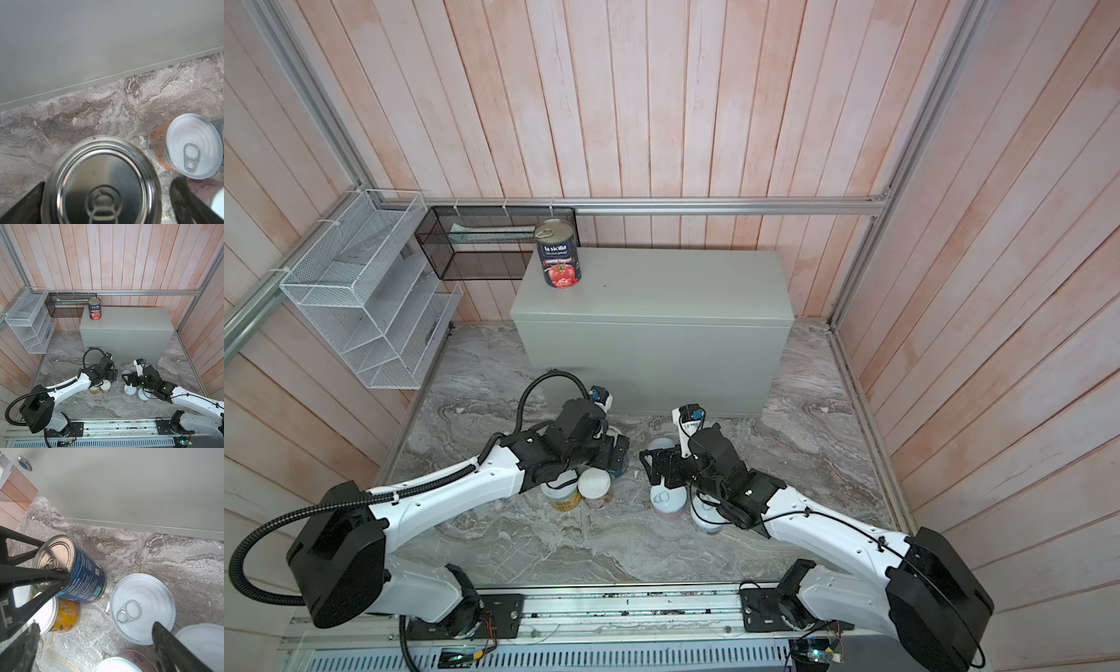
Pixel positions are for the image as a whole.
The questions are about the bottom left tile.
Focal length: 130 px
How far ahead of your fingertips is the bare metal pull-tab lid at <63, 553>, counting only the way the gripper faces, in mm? Around 101 mm forward.
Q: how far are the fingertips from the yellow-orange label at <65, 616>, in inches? 5.4 in.
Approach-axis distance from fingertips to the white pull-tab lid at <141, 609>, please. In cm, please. 4.5 cm more.
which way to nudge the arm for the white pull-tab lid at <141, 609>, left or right Right, that's it.
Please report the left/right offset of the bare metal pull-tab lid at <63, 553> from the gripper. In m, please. Around 0.043 m left.
